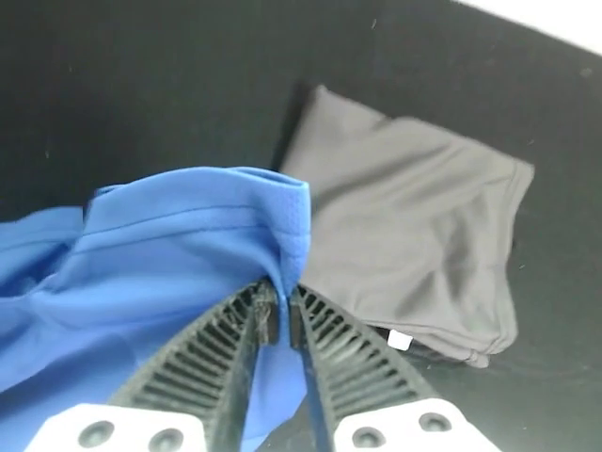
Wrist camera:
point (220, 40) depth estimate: 0.325 m
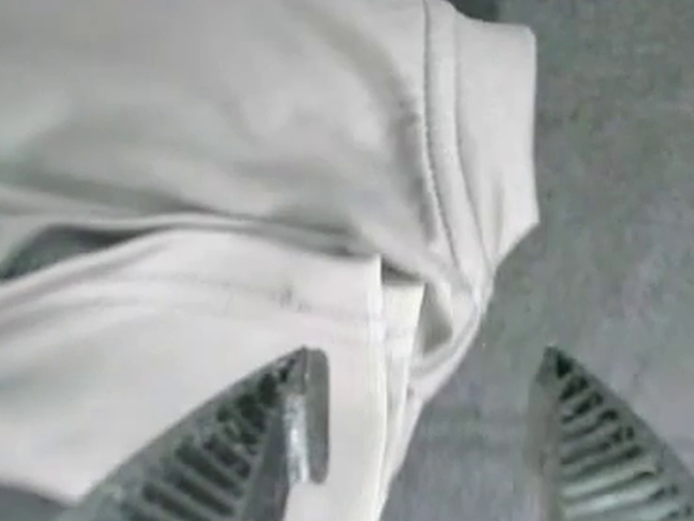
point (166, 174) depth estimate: 0.160 m
